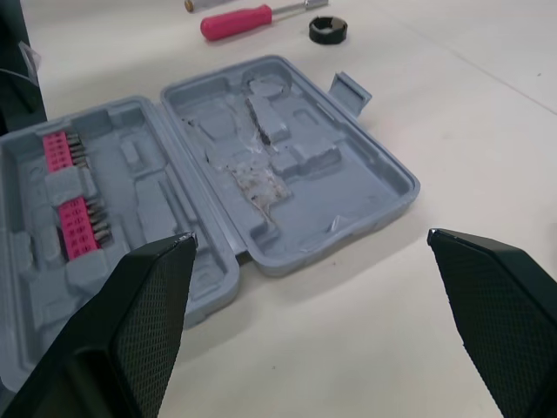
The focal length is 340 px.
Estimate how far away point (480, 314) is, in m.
0.08
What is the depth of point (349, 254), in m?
0.23
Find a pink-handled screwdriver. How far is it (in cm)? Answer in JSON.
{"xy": [224, 25], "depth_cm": 37.8}
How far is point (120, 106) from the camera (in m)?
0.28
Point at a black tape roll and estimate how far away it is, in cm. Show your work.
Position in the image: (327, 30)
Endpoints: (310, 30), (346, 30)
Apparent span = 346 - 310 = 36 px
Actual span ~ 4.1 cm
Distance from the camera = focal length * actual span / apparent span = 340 * 4.1 / 36 = 38.7 cm
